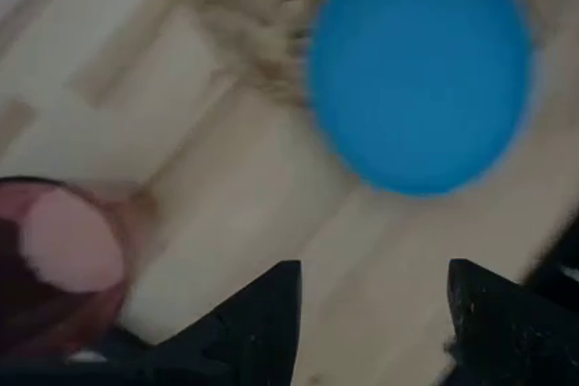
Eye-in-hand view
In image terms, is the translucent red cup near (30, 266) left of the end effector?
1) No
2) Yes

2

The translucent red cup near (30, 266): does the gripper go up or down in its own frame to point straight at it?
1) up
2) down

2

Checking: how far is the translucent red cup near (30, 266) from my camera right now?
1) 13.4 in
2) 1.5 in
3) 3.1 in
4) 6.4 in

1

